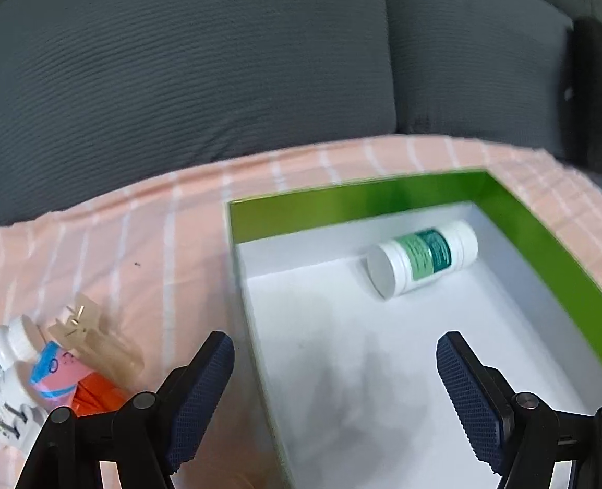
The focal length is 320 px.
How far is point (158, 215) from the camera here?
0.964 feet

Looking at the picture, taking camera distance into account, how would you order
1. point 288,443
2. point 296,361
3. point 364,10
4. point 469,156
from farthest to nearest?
point 469,156, point 364,10, point 296,361, point 288,443

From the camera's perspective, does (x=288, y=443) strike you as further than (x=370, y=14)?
No

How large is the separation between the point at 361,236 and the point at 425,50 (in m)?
0.30

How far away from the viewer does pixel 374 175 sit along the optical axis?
1.082 feet

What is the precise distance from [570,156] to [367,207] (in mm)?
509

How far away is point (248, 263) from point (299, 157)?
16.5 centimetres

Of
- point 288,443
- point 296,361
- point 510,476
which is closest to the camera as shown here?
point 510,476

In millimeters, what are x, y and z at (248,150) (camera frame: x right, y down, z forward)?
(-57, -99, 327)

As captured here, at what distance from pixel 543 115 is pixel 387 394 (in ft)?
1.70

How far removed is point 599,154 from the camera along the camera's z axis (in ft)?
1.24

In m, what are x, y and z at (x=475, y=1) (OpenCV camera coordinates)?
(0.239, -0.358, 0.315)

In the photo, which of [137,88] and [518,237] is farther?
[137,88]

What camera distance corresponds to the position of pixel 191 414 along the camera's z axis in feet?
0.25

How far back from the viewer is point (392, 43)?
0.35 metres

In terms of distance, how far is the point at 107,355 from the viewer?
16.9 centimetres

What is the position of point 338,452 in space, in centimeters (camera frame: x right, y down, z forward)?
(1.7, 11.3, 14.7)

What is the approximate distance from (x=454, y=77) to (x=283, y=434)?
45.4 cm

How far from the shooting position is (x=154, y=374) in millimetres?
186

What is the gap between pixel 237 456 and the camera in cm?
14.8

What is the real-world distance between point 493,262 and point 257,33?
309mm

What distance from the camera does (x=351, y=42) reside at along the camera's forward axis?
311 mm

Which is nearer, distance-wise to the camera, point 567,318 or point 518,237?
point 567,318
